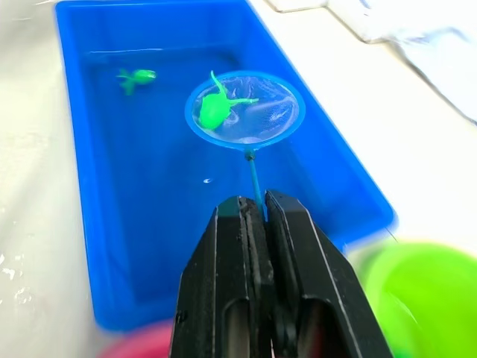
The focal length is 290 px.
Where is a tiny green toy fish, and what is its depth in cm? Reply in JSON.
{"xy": [141, 76], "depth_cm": 30.5}
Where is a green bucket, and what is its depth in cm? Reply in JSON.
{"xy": [419, 286], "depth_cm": 21.2}
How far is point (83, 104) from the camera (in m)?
0.20
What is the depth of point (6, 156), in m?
0.26
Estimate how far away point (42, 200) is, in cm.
24.7
